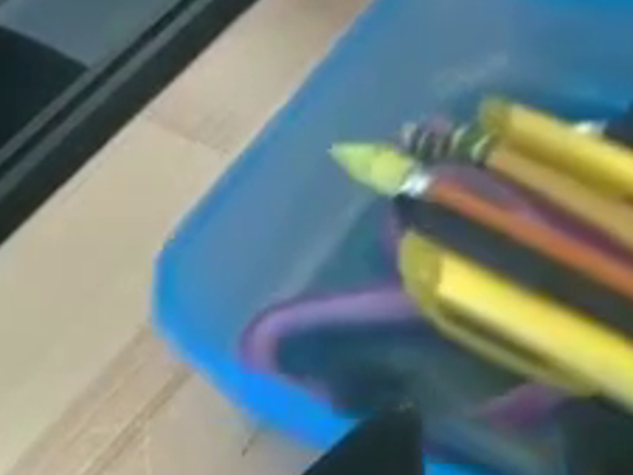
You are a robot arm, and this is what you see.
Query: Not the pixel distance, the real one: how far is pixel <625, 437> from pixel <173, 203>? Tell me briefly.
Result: Roughly 8.0 in.
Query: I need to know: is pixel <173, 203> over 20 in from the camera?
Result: No
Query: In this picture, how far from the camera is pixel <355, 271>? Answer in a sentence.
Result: It's roughly 9.0 in from the lens.
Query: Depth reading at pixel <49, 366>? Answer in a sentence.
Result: I'd say 9.8 in.
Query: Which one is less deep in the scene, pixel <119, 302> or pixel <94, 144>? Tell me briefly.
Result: Should be pixel <119, 302>.
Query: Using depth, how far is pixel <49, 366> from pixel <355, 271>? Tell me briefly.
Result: About 3.4 in, straight-line.
